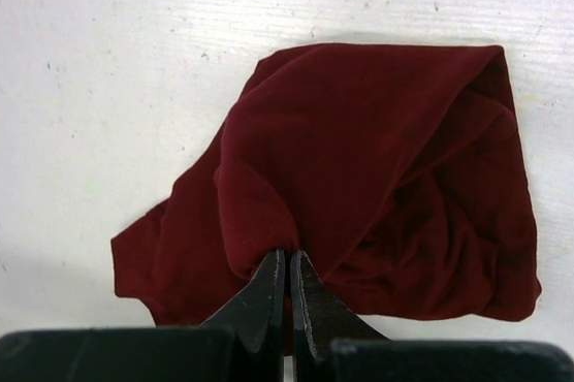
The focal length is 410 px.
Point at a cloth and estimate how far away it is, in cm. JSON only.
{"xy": [372, 158], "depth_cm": 21.2}
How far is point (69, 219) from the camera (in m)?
0.407
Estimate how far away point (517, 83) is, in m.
0.247
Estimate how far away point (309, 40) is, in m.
0.279
